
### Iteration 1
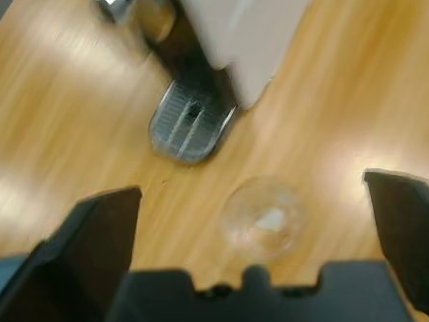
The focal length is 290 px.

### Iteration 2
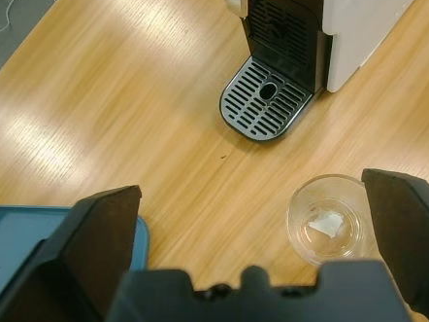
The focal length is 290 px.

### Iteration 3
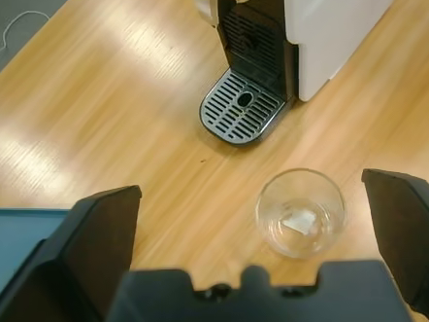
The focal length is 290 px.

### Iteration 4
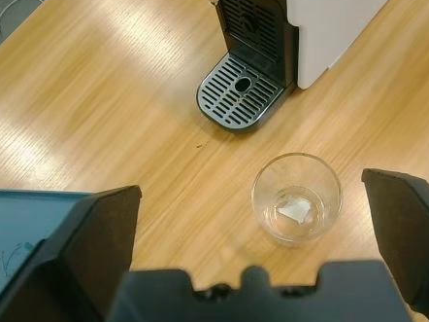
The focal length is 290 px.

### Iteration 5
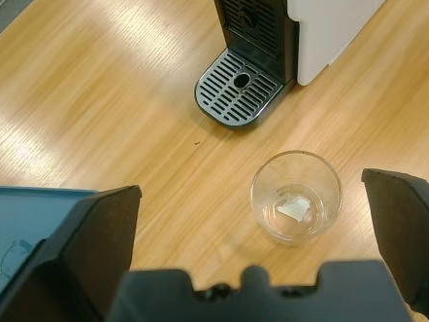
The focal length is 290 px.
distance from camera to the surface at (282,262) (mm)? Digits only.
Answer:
275
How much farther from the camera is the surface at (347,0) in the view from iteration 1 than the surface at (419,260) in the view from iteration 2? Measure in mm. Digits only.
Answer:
301
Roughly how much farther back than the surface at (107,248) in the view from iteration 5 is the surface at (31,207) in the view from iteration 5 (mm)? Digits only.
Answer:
269
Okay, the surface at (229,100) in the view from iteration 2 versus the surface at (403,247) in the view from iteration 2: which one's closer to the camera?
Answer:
surface at (403,247) in the view from iteration 2
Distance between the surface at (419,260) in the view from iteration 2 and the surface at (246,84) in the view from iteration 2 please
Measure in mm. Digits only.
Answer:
273
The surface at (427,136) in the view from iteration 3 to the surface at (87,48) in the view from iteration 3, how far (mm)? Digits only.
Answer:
463
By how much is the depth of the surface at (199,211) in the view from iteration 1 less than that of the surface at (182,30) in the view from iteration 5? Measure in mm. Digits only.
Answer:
74
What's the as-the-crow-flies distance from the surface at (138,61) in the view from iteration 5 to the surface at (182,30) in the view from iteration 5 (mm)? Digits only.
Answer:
70
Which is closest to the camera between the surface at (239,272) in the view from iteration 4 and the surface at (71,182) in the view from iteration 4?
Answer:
surface at (239,272) in the view from iteration 4
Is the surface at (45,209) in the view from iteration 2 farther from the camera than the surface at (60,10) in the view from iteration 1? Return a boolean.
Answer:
False
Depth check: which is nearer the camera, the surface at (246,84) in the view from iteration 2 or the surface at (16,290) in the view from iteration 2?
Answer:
surface at (16,290) in the view from iteration 2
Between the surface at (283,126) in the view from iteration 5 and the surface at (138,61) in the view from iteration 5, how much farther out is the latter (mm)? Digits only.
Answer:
80
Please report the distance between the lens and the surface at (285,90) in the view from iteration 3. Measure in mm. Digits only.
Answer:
305
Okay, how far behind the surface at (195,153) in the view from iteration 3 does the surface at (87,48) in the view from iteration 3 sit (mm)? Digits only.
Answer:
112
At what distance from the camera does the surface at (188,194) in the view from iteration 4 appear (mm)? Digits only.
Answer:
333
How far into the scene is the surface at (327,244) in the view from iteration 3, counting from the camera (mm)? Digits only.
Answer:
277
